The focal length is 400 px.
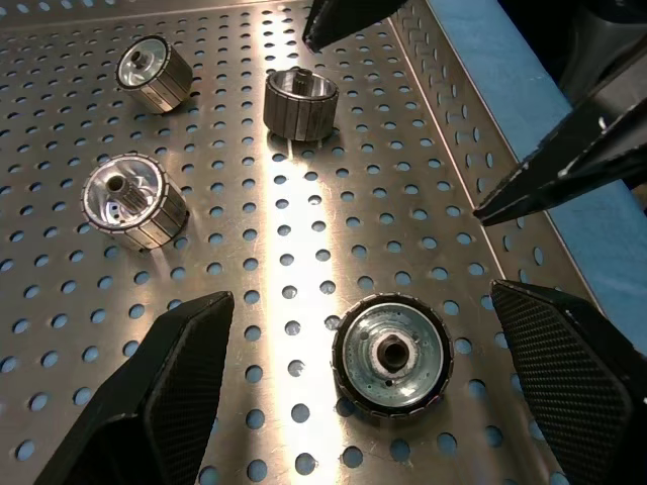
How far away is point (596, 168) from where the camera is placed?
69 millimetres

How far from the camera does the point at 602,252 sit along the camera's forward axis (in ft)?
0.497

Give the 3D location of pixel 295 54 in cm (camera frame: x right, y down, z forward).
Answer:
(-1.8, -11.4, 23.2)

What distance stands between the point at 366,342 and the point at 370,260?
0.042 meters

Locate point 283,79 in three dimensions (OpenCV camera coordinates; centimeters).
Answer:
(-2.0, -7.8, 18.3)

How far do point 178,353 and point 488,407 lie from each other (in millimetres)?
99

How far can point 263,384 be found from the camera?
5.09 inches

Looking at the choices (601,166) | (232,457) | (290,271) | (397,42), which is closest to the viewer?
(601,166)

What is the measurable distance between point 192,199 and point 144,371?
0.121 metres

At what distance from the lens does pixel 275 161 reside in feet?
0.616

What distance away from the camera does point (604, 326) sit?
0.072 metres

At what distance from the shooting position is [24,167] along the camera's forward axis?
18.7 cm

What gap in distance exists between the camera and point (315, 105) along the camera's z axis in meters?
0.172

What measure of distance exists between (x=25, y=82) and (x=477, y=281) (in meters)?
0.265

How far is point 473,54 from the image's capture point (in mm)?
221

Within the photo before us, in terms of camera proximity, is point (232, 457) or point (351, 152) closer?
point (232, 457)

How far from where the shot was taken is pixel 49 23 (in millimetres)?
253

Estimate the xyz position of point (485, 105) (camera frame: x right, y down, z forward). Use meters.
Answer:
(0.072, -0.065, 0.179)

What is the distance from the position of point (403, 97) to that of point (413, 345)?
14.2 cm

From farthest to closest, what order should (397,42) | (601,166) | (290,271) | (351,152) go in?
(397,42)
(351,152)
(290,271)
(601,166)

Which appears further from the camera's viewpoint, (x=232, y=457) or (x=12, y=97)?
(x=12, y=97)

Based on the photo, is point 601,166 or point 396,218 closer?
point 601,166

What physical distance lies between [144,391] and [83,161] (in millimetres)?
169
